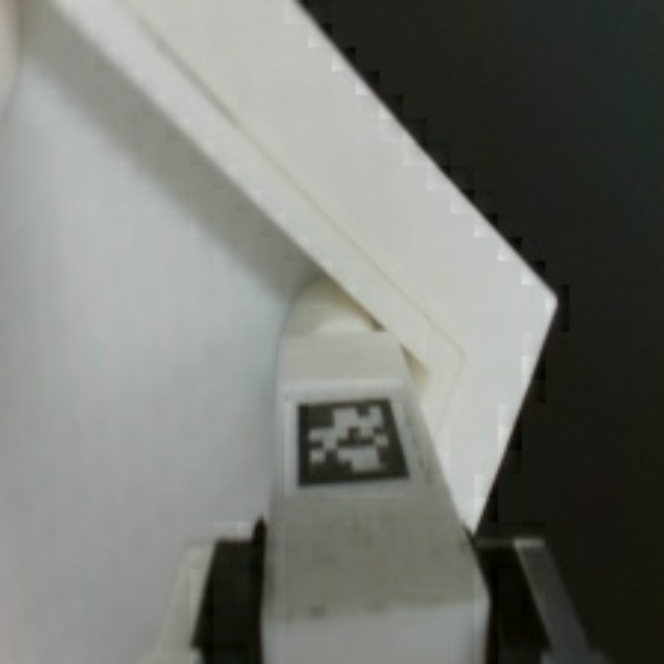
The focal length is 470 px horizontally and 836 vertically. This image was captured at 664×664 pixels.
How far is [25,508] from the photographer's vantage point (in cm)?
14.7

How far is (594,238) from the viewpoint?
0.535 ft

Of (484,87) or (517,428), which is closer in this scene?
(484,87)

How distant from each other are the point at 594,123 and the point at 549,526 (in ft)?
0.277

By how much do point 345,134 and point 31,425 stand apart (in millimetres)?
108

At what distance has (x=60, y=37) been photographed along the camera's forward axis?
0.128m

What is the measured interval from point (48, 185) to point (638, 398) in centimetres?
20.3

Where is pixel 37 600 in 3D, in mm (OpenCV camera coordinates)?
(-98, 50, 153)

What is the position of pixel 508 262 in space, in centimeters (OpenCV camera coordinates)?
(4.8, -1.0, 13.2)

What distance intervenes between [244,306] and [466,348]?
68 millimetres

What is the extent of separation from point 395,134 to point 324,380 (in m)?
0.047

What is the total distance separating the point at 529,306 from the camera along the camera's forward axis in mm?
135

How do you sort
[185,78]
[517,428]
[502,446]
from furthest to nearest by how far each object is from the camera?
[517,428]
[502,446]
[185,78]

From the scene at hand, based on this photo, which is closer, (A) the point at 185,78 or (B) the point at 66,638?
(A) the point at 185,78

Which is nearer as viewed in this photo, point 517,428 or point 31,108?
point 31,108

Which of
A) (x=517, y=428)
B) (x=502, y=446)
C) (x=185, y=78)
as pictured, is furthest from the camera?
(x=517, y=428)

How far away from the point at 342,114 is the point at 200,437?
7.6 centimetres

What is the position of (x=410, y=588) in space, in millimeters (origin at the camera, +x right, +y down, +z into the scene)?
(10, 21, 66)

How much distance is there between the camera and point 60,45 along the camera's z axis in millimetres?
129

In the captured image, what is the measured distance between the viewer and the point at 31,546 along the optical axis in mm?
150

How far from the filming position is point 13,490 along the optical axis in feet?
0.478

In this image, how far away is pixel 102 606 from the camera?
15.6 cm

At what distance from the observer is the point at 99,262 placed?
0.139 m
